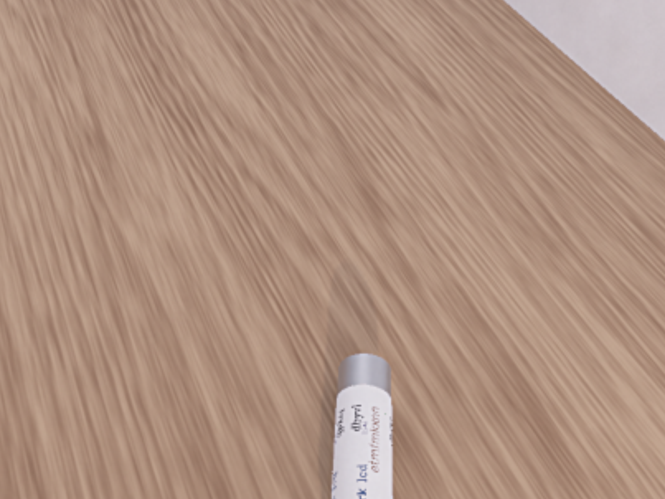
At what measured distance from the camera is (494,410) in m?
0.284

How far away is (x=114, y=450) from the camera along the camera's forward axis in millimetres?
244

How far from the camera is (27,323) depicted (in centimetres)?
27.1

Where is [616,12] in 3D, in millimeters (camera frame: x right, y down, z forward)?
(163, -137, 454)

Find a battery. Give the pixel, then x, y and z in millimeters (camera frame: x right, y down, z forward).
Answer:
(362, 463), at (9, 64, 237)

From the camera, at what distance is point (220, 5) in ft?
1.502

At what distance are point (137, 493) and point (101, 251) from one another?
103 mm

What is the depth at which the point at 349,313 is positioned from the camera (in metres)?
0.304

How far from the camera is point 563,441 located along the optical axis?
0.280m

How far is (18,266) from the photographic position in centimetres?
28.8

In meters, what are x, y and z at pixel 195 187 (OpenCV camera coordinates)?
(-0.060, -0.027, 0.339)

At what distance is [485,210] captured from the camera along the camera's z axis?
36.6 centimetres
